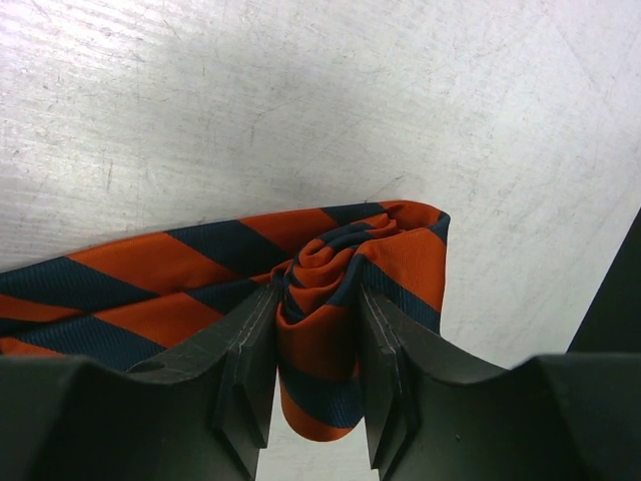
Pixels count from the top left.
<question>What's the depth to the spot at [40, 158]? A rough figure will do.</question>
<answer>Approximately 13 centimeters.</answer>
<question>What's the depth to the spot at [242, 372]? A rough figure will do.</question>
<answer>Approximately 8 centimeters.</answer>
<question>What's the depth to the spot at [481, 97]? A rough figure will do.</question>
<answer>Approximately 18 centimeters.</answer>
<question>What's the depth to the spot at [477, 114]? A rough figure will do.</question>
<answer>Approximately 18 centimeters.</answer>
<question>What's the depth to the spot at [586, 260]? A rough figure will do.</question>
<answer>Approximately 24 centimeters.</answer>
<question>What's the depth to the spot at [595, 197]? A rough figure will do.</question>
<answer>Approximately 22 centimeters.</answer>
